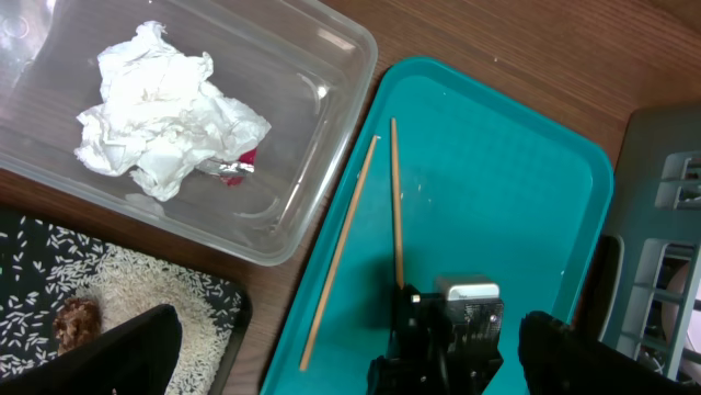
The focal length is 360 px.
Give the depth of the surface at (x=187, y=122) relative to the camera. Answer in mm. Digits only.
277
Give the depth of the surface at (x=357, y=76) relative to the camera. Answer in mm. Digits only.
270
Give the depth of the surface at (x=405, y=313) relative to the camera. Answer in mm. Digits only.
270
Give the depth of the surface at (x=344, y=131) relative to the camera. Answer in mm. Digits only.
256
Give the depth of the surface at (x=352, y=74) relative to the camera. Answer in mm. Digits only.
282
